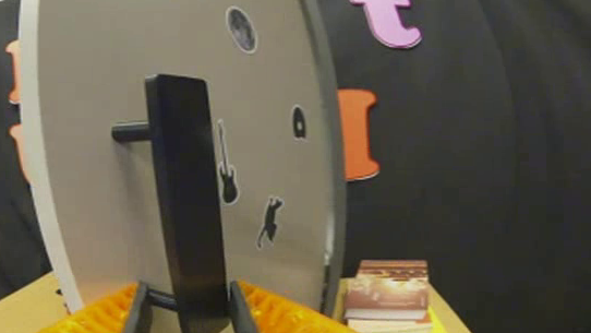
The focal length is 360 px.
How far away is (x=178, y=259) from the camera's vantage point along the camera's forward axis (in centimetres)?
11.8

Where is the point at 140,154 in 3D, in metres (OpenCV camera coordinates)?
(-0.067, -0.006, 0.140)

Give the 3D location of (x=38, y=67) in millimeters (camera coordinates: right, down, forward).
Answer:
(-88, -41, 93)

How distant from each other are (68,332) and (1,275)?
115.4 centimetres

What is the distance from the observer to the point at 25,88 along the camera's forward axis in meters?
0.09

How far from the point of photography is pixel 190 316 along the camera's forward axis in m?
0.12

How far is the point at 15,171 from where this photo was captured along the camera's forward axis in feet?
2.60

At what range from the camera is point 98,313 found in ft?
0.33

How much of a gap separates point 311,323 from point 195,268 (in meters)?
0.05

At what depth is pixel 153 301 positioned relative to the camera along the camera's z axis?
12.9 cm

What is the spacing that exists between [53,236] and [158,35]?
122mm

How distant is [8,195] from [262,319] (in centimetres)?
107.9

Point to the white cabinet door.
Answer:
(136, 79)

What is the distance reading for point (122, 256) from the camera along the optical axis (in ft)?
0.42

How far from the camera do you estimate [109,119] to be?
0.408ft
